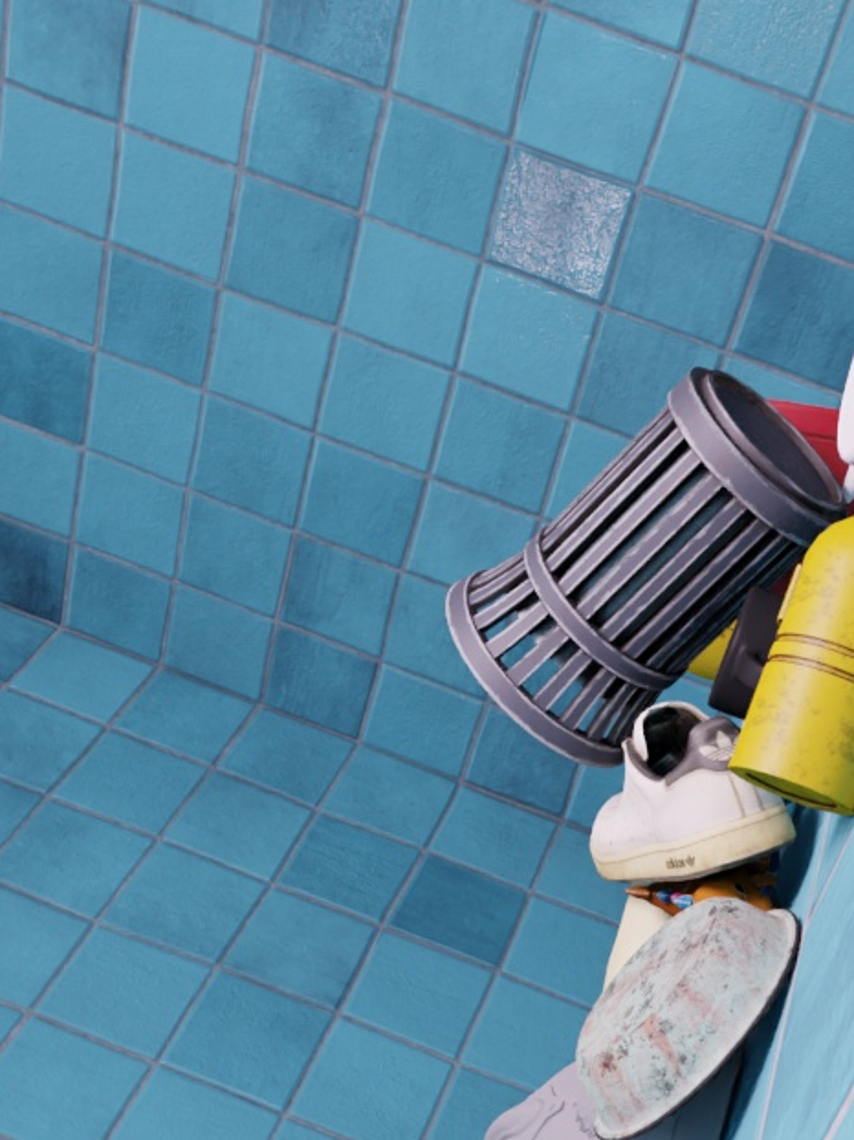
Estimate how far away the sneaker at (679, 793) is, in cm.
106.2
